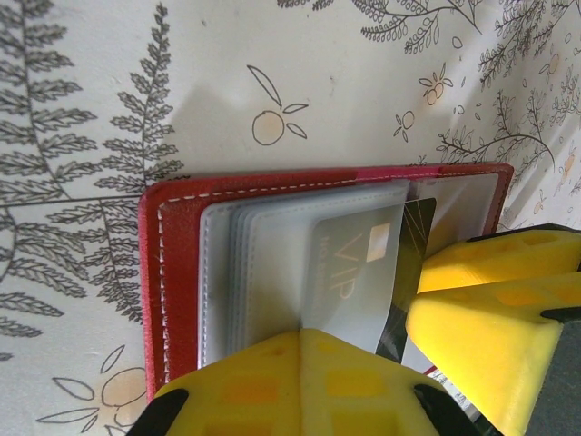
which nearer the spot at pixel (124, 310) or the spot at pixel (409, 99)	The spot at pixel (124, 310)
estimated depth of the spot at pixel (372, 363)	71 mm
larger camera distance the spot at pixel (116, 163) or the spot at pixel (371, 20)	The spot at pixel (371, 20)
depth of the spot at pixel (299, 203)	81 mm
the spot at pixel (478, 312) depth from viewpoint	94 mm
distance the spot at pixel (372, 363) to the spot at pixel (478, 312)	40 mm
